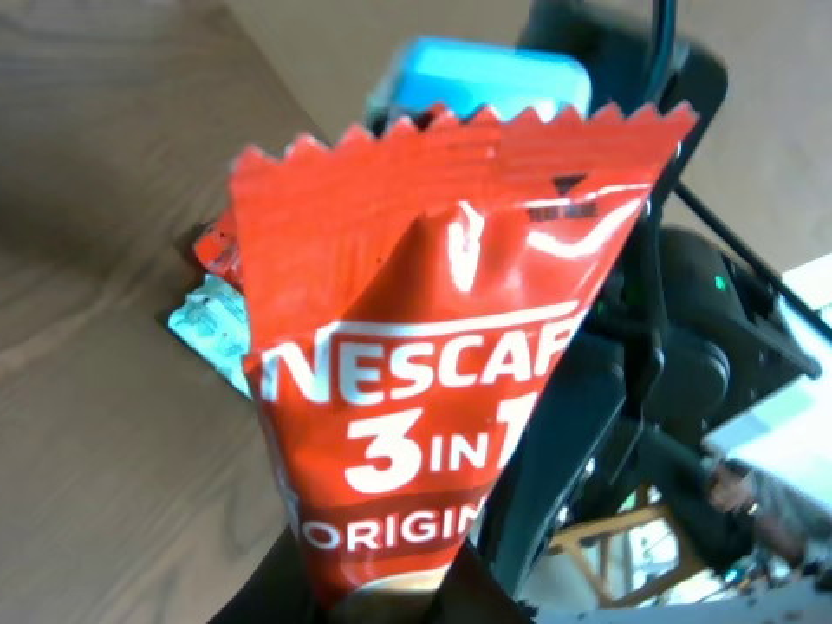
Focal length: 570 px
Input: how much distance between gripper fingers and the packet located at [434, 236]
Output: 2.3 in.
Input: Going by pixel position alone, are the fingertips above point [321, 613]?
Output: Yes.
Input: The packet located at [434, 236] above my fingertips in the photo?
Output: Yes.
